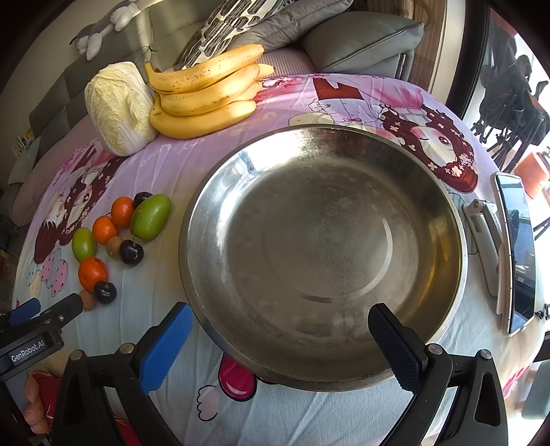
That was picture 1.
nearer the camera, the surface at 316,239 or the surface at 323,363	the surface at 323,363
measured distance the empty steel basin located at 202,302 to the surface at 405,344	123 millimeters
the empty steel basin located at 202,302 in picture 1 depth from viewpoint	134 millimeters
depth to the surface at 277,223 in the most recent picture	187 millimeters
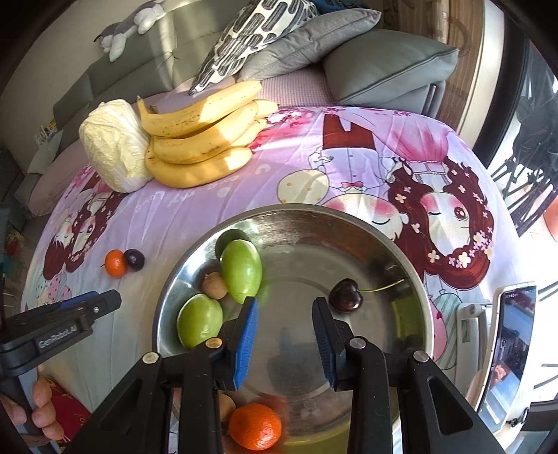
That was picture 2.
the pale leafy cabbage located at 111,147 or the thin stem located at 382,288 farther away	the pale leafy cabbage
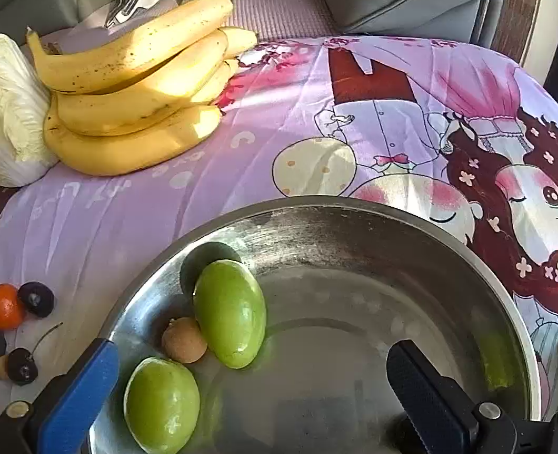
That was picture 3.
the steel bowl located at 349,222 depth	178 millimeters
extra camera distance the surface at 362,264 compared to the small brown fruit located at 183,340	26 millimeters
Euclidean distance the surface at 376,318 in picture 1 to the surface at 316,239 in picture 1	95 millimeters
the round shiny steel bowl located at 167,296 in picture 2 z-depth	175 millimeters
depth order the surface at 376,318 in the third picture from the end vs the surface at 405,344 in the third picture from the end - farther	the surface at 376,318 in the third picture from the end
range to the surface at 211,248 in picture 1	170 millimeters
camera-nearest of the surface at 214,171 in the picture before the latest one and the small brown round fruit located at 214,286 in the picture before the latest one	the small brown round fruit located at 214,286 in the picture before the latest one
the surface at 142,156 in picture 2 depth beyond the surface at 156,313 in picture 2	94 millimeters
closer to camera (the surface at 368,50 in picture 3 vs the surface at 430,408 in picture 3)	the surface at 430,408 in picture 3
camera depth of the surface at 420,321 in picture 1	123 millimeters
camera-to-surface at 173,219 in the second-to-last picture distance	255 millimeters
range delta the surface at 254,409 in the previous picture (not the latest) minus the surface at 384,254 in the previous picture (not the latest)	-42 millimeters
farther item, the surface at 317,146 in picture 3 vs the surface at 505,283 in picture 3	the surface at 317,146 in picture 3
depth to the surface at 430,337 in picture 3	159 millimeters
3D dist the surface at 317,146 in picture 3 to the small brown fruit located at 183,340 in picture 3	167 millimeters
